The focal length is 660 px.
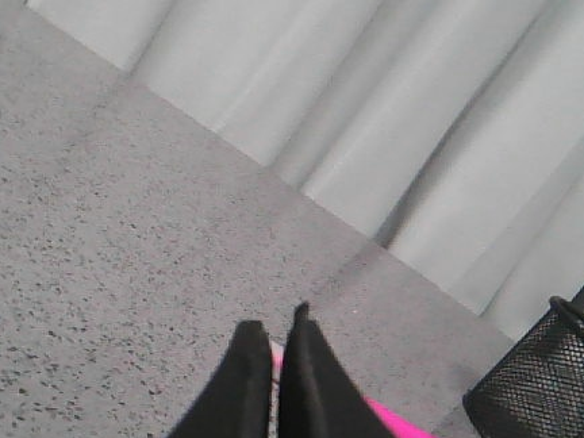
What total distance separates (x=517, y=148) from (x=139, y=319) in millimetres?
469

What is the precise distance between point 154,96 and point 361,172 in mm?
211

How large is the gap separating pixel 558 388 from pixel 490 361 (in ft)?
0.60

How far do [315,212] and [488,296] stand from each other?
9.09 inches

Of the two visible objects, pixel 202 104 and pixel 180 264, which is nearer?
pixel 180 264

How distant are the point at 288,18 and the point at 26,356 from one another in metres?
0.42

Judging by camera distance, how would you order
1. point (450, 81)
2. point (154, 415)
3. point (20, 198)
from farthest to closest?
point (450, 81) > point (20, 198) > point (154, 415)

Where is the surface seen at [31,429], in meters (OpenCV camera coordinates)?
(-0.081, 0.065, 0.211)

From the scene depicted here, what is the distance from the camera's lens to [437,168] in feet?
2.24

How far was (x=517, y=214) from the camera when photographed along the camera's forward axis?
0.67m

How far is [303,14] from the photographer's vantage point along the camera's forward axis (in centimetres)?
57.1

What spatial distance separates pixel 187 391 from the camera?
0.28m

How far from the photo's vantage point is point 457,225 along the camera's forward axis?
0.68 metres

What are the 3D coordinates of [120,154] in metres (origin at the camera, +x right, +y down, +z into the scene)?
(-0.112, -0.042, 0.434)

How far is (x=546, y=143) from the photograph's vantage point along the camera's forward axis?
644 millimetres

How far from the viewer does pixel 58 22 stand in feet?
1.87

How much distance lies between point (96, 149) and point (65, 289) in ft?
0.52

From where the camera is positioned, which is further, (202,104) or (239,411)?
(202,104)

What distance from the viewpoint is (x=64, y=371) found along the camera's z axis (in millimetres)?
241

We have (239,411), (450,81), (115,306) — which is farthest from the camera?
(450,81)

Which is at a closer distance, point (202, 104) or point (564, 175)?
point (202, 104)

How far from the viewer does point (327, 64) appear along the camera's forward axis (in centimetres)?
60.3

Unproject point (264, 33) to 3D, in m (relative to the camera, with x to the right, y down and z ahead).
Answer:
(-0.025, -0.167, 0.591)
